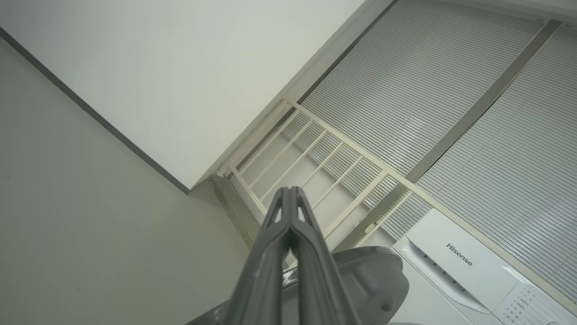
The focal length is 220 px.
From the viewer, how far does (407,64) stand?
160.0cm

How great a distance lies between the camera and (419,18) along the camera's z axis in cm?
166.6

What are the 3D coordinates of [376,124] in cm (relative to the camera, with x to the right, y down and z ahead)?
(62.9, -37.2, 160.0)

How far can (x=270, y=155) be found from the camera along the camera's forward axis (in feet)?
5.87

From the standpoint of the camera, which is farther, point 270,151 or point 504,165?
point 270,151

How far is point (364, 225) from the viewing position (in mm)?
1333

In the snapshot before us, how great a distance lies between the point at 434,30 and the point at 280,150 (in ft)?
4.95

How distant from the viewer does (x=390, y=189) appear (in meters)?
1.34

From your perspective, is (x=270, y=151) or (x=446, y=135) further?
(x=270, y=151)

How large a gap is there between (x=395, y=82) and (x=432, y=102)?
0.978 feet

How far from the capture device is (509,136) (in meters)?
1.29

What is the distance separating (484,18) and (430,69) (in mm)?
561

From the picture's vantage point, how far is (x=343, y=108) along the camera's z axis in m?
1.67

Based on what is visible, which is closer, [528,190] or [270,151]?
[528,190]

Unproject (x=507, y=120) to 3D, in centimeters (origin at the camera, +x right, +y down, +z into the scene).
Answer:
(136.2, -34.5, 131.8)

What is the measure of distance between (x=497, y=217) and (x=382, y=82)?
1145mm

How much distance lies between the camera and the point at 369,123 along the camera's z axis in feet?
5.30

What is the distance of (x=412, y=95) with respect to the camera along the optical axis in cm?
156.2

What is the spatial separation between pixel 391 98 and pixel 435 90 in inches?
11.30

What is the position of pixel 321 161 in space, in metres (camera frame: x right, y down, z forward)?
(0.228, -0.100, 1.615)

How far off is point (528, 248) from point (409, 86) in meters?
1.20
